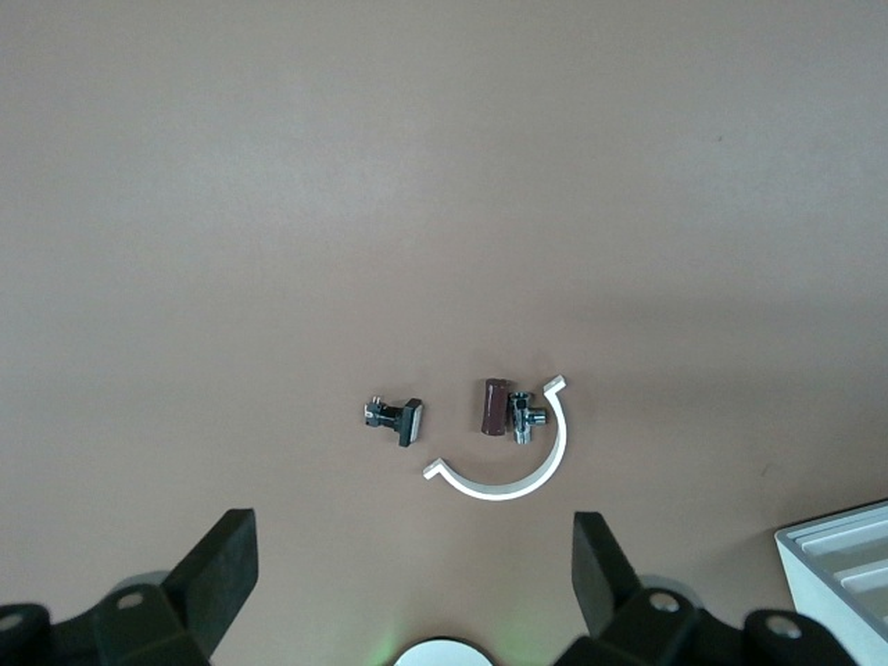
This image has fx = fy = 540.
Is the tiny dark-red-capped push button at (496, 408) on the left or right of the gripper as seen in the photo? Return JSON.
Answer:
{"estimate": "right"}
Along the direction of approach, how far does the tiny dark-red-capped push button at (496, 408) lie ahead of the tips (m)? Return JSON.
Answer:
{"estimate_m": 0.440}
